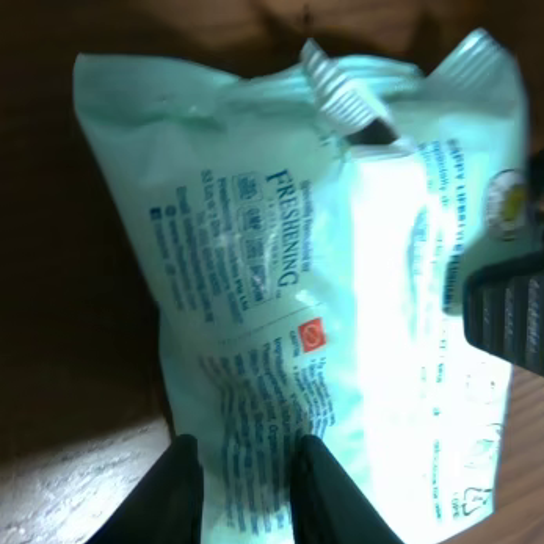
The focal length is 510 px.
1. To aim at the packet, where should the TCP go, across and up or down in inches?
Right by 0.5 inches, up by 1.7 inches.
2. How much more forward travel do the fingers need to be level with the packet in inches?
Around 0.3 inches.
